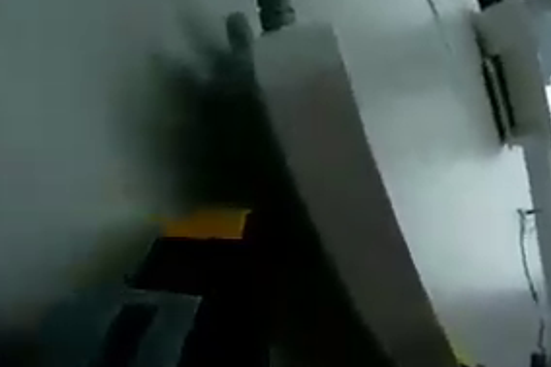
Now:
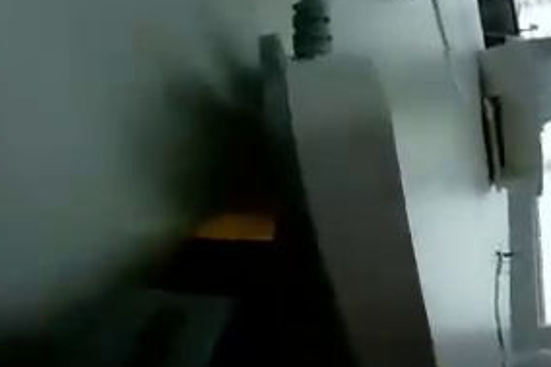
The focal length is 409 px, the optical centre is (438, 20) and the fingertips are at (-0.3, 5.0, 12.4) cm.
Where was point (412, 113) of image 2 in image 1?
[404, 82]
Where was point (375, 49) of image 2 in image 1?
[352, 21]
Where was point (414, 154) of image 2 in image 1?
[411, 122]
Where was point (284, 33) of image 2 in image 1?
[250, 12]
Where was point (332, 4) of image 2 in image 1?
out of view
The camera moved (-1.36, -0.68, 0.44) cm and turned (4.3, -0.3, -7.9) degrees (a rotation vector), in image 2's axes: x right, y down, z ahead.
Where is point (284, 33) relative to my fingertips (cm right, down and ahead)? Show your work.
Match in image 1: (250, 12)
Lens distortion: too large to triangulate
Depth by eye ≈ 15.1 cm
Right of the camera ≈ -6.0 cm
Down from the camera ≈ 0.5 cm
From the fingertips = (right, down, depth) - fingertips = (-6.0, 0.5, 15.1) - (-0.3, 5.0, 12.4) = (-5.7, -4.5, 2.7) cm
Would the fingertips close on that exact spot? no
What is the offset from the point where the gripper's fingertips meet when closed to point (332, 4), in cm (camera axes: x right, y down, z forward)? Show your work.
Match in image 1: out of view, so can't triangulate
Depth by eye ≈ 20.3 cm
Right of the camera = (x - centre x) · depth / focal length = (332 - 438) · 20.3 / 409 = -5.3 cm
Down from the camera = (y - centre y) · depth / focal length = (4 - 20) · 20.3 / 409 = -0.8 cm
From the fingertips = (right, down, depth) - fingertips = (-5.3, -0.8, 20.3) - (-0.3, 5.0, 12.4) = (-5.0, -5.8, 7.9) cm
Would the fingertips close on that exact spot? no
